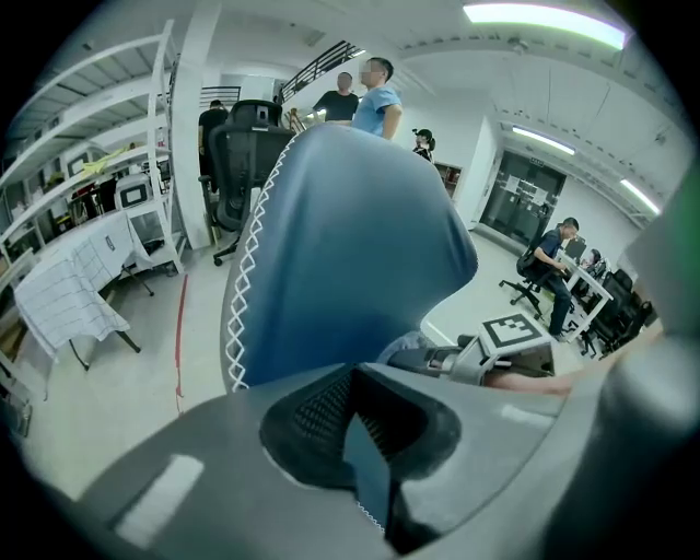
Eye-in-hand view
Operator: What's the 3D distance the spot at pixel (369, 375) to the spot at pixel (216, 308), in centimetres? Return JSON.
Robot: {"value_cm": 119.1}
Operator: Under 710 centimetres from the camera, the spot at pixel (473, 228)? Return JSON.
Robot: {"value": true}
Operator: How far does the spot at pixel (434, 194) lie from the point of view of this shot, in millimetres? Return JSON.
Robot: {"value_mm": 239}
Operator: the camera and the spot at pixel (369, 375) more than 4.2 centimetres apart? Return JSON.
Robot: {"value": true}
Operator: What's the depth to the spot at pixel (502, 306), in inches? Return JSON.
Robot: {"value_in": 58.3}
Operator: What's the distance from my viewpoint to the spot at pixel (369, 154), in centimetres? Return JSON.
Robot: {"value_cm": 14.7}
